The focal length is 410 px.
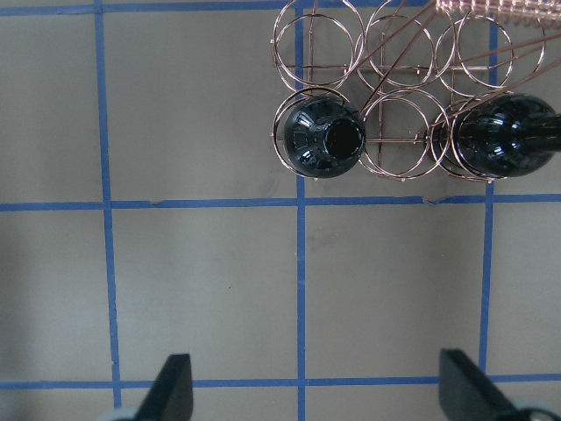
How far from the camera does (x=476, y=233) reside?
50.9 cm

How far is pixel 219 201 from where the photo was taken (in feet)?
1.657

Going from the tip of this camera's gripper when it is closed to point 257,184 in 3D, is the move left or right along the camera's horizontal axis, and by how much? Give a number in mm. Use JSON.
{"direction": "left", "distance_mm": 46}

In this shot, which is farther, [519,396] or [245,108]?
[519,396]

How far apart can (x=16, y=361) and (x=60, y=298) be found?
0.108 m

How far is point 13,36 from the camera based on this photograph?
0.484 meters

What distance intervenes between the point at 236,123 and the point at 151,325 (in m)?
0.281

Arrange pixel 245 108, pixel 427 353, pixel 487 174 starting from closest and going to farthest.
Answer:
pixel 487 174 → pixel 245 108 → pixel 427 353

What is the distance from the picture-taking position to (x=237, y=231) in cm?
50.9

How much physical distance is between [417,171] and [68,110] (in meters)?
0.434

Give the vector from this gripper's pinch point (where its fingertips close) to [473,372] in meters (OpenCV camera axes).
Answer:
(0.048, -0.009, -0.034)

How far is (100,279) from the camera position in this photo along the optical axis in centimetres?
51.6

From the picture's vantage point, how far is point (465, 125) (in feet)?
1.230

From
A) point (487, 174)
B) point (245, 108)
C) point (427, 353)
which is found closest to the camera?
point (487, 174)

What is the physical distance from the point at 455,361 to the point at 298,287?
0.388 meters

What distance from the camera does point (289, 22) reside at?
48.3 centimetres

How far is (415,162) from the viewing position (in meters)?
0.499

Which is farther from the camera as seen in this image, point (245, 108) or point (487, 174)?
point (245, 108)

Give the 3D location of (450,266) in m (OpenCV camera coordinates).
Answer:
(0.209, 0.074, 0.513)

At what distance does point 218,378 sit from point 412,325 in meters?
0.261

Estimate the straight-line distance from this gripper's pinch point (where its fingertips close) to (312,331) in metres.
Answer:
0.376

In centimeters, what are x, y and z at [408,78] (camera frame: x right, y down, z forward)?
(14.8, -15.6, 49.0)

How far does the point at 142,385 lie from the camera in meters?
0.530

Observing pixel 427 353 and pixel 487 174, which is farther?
pixel 427 353

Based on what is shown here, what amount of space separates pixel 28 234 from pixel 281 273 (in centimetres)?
32.4

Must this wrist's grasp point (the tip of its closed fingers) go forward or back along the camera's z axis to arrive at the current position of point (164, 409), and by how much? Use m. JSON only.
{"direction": "back", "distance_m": 0.048}

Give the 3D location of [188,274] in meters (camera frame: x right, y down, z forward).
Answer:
(-0.124, 0.084, 0.515)
